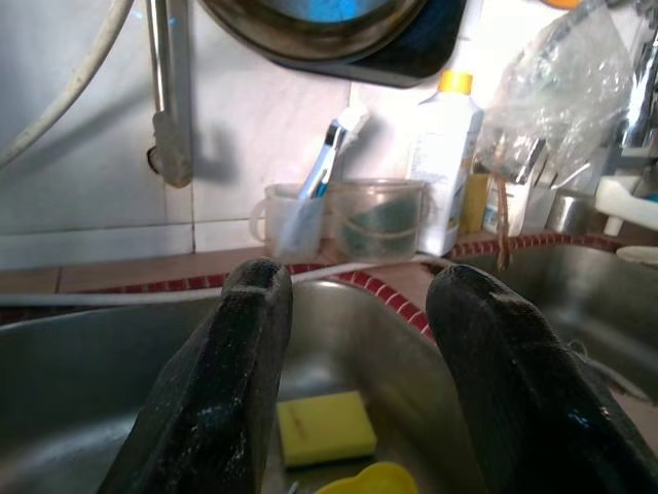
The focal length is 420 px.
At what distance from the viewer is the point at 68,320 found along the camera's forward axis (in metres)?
0.367

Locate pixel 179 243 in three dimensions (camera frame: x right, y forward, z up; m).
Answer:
(-0.178, 0.481, 0.003)

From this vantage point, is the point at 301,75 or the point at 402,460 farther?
the point at 301,75

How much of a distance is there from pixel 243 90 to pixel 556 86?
415 mm

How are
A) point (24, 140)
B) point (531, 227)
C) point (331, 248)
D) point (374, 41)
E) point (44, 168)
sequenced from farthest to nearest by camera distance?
point (531, 227) → point (331, 248) → point (374, 41) → point (44, 168) → point (24, 140)

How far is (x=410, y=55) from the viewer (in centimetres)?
49.0

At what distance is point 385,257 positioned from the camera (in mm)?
484

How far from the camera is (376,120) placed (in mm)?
552

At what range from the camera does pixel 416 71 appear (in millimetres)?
511

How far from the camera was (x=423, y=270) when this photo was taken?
51.6 cm

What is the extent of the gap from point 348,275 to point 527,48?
0.420 metres

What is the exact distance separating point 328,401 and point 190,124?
0.340 metres

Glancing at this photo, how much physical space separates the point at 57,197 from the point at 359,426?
38.5 cm

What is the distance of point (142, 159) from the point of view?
42.9 centimetres

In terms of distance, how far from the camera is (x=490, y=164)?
2.049 feet

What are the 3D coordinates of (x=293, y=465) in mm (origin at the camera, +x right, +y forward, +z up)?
(-39, 410, -218)

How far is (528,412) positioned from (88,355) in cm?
41.8

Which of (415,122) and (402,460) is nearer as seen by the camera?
(402,460)

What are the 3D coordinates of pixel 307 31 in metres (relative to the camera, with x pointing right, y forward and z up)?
(-0.024, 0.401, 0.208)

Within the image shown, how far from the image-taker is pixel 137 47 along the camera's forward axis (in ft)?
1.280

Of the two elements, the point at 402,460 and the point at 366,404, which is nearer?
the point at 402,460

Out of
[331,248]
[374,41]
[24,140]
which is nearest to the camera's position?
[24,140]

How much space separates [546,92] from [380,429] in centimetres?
49.0
